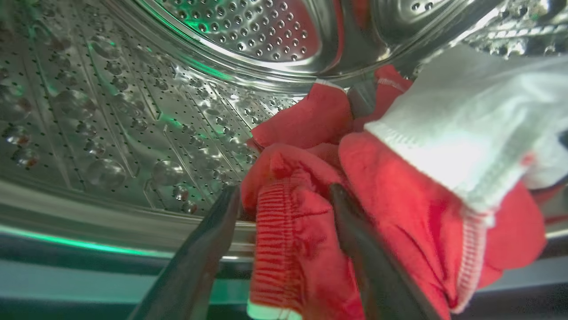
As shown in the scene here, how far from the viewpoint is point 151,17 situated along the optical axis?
10.61 inches

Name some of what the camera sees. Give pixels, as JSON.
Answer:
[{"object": "clothes", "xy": [306, 129]}]
